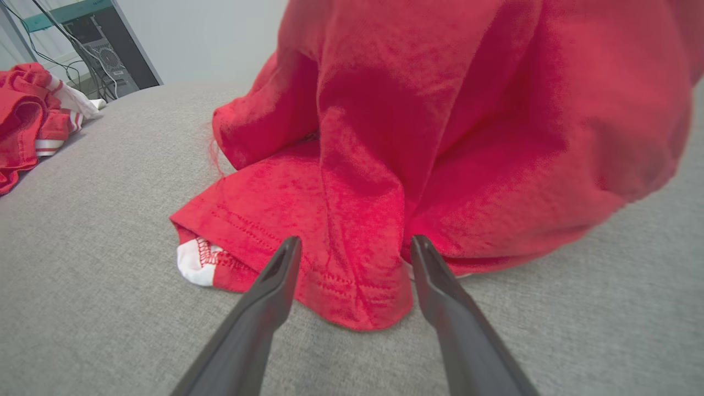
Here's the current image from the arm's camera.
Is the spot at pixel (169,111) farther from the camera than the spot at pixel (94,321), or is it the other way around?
the spot at pixel (169,111)

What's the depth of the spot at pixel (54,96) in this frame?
31.8 cm

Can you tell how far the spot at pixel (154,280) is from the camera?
14.8 cm

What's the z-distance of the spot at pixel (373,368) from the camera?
10.2 cm

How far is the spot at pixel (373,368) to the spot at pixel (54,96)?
47.0 cm

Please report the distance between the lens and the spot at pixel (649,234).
12.8 cm

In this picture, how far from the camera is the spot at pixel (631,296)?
10.7 cm

